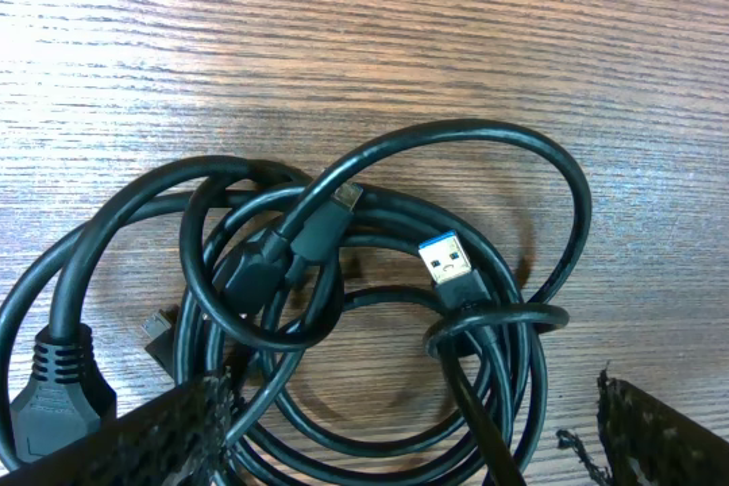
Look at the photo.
right shift needed to reach the plug at (64, 404)?
No
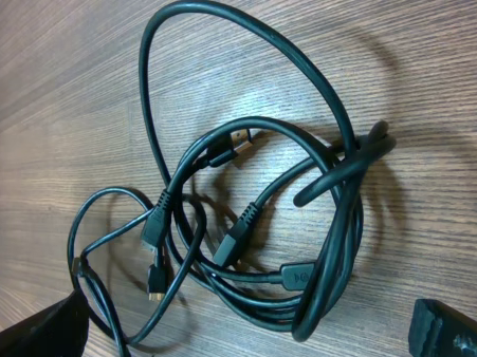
right shift needed to reach the plug at (231, 249)?
No
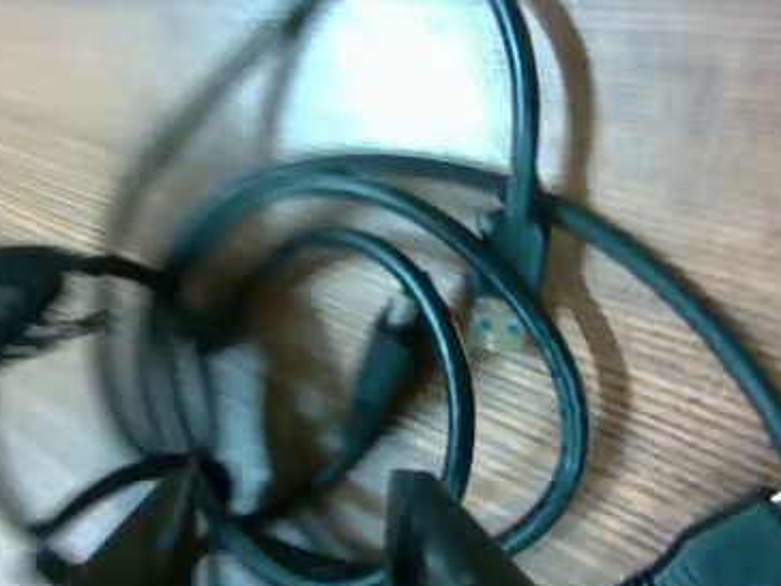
right shift needed to reach the black plug at (737, 557)?
Yes
